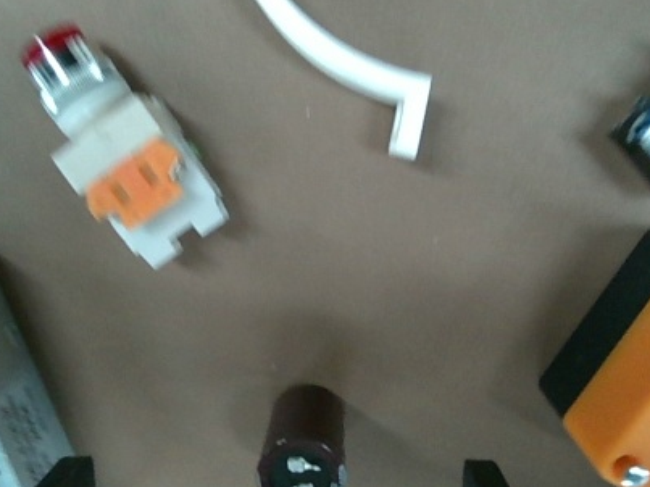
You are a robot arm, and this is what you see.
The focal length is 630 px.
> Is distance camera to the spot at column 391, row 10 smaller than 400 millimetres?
Yes.
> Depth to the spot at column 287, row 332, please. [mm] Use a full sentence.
The distance from the camera to the spot at column 287, row 332 is 242 millimetres.
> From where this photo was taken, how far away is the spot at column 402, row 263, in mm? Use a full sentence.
The camera's distance to the spot at column 402, row 263 comes out to 236 millimetres.
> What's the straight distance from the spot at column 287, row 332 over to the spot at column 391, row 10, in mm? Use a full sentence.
The distance separating the spot at column 287, row 332 and the spot at column 391, row 10 is roughly 124 millimetres.
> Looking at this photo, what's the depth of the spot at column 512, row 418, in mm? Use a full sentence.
The camera sees the spot at column 512, row 418 at a depth of 246 millimetres.
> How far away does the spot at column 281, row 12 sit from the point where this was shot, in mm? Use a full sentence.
The z-distance from the camera to the spot at column 281, row 12 is 202 millimetres.
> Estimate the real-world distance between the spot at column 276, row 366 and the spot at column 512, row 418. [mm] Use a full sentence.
Going straight from the spot at column 276, row 366 to the spot at column 512, row 418 covers 95 millimetres.
